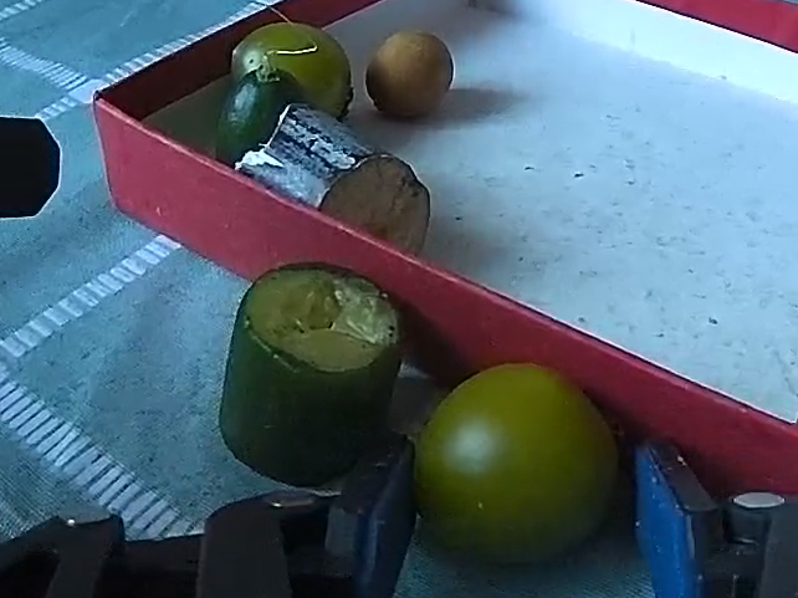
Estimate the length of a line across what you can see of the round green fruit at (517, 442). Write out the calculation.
Physical size: about 3.3 cm
Edges: (517, 363), (517, 563)
Size in the image = 563 - 363 = 200 px
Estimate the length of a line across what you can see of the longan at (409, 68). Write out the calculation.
Physical size: about 2.7 cm
Edges: (409, 30), (409, 121)
Size in the image = 121 - 30 = 91 px
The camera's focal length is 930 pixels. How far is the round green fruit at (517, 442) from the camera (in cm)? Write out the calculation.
Depth = focal length * physical size / size in the image = 930 * 3.3 / 200 = 15.3 cm
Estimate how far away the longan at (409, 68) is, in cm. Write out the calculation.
Depth = focal length * physical size / size in the image = 930 * 2.7 / 91 = 27.6 cm
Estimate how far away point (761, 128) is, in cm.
29.0
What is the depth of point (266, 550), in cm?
8.1
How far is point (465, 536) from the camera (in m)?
0.145
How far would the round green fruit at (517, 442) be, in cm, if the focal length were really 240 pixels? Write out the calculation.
Depth = focal length * physical size / size in the image = 240 * 3.3 / 200 = 4.0 cm
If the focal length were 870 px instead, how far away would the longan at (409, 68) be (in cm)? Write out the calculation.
Depth = focal length * physical size / size in the image = 870 * 2.7 / 91 = 25.8 cm
